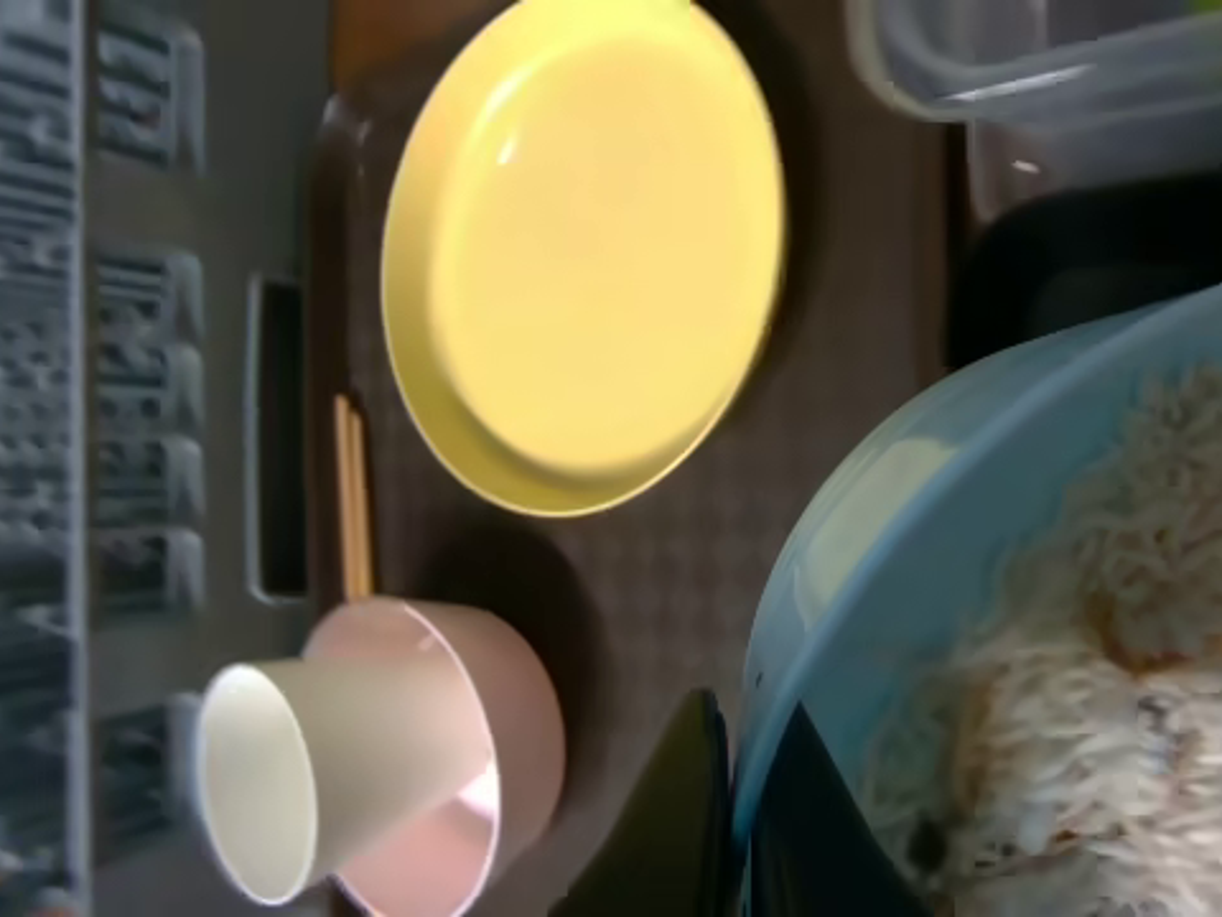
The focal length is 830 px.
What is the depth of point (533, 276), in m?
0.31
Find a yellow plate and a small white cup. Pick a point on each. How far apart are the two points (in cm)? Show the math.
Yellow plate: pixel (581, 268), depth ≈ 29.7 cm
Small white cup: pixel (342, 739), depth ≈ 26.4 cm
Difference in the image plane ≈ 17.4 cm
Depth difference = 29.7 − 26.4 = 3.3 cm
Distance = √(difference in the image plane² + depth difference²) = √(17.4² + 3.3²) = 17.7 cm
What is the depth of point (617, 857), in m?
0.06
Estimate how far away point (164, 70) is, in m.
0.34
